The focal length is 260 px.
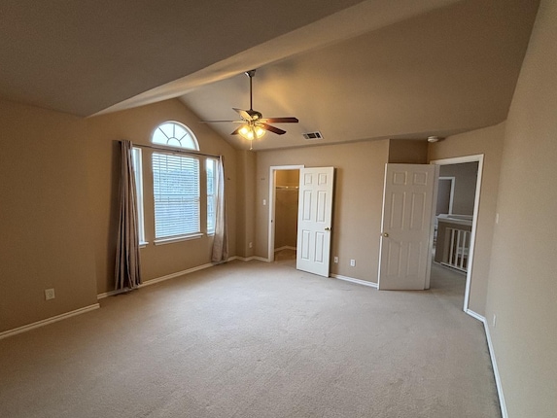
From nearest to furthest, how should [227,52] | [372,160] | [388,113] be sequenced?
[227,52]
[388,113]
[372,160]

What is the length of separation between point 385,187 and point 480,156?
4.08 feet

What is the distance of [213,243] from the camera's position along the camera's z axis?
17.6 feet

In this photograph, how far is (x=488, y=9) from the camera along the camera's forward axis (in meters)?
1.98

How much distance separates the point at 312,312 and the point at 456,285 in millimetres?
2892

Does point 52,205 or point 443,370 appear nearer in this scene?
point 443,370

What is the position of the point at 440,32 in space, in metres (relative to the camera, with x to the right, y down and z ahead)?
(1.36, -1.47, 2.25)

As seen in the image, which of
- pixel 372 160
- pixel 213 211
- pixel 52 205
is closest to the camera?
pixel 52 205

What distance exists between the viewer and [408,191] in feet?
13.6

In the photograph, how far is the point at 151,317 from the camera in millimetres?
3158

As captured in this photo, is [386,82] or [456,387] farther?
[386,82]

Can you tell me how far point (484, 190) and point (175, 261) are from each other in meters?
4.86

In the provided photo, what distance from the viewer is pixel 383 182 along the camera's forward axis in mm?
4287

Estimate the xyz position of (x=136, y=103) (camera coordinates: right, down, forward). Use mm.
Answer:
(-1635, -1208, 3048)

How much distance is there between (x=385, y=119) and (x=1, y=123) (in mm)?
4326

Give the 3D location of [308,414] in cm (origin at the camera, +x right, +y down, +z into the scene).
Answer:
(21, 146, 180)

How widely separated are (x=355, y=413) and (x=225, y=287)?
2797 mm

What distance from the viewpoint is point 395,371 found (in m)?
2.28

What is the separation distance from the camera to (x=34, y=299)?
2849mm

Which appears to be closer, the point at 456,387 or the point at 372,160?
the point at 456,387

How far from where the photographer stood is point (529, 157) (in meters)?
1.92

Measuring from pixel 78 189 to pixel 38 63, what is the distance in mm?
1636

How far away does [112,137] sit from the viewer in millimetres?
3692
